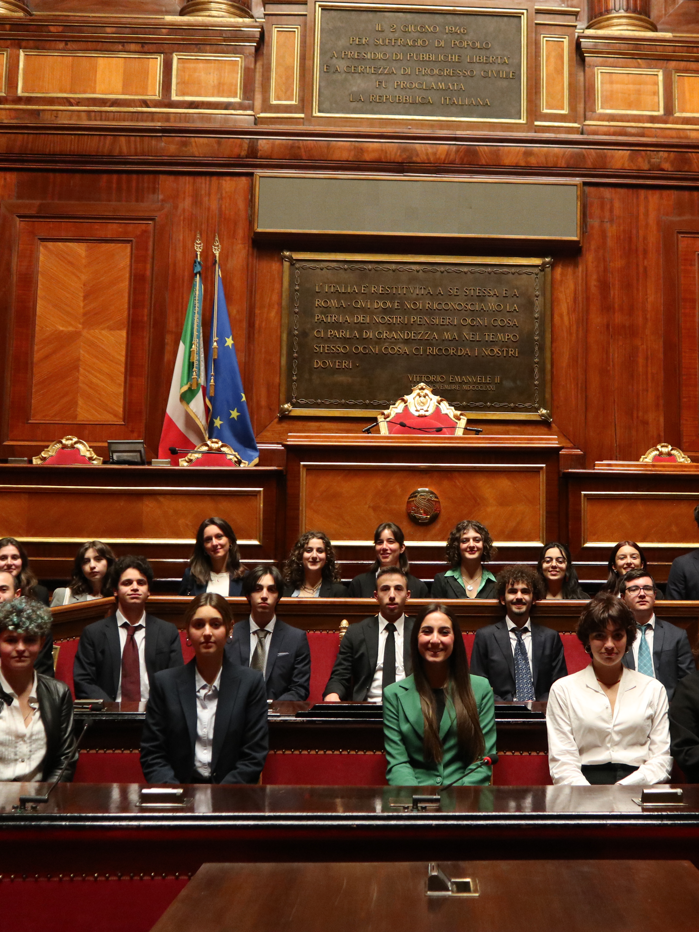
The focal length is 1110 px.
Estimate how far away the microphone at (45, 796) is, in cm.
257.8
